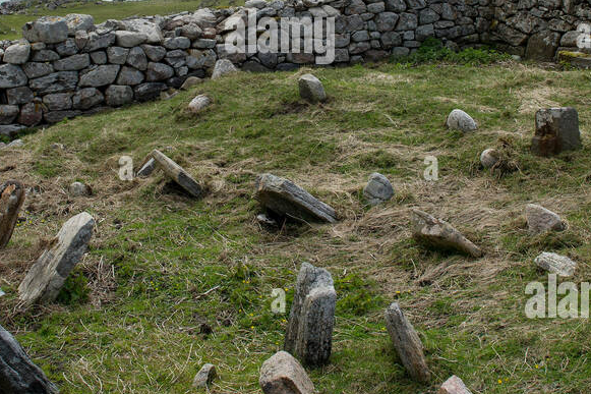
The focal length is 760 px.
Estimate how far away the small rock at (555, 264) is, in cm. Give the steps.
Edge pixels: (534, 258), (576, 270)
Actual size ~ 34.8 cm
Apparent size = sqrt((576 - 534)**2 + (270 - 258)**2) = 44 px
Depth = focal length * actual size / apparent size = 760 * 34.8 / 44 = 601.1 cm
